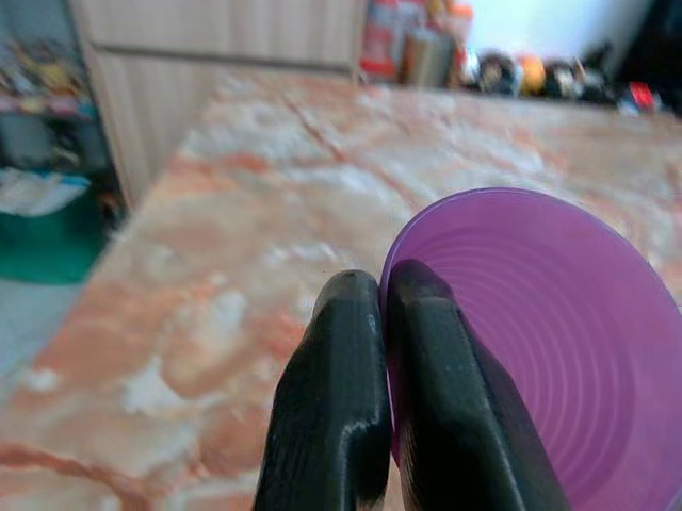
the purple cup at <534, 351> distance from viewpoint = 13.0 centimeters
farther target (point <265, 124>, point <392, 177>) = Point <265, 124>
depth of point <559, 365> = 12.3 centimeters
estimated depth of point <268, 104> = 66.7 centimeters
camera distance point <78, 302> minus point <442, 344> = 24.6 centimeters
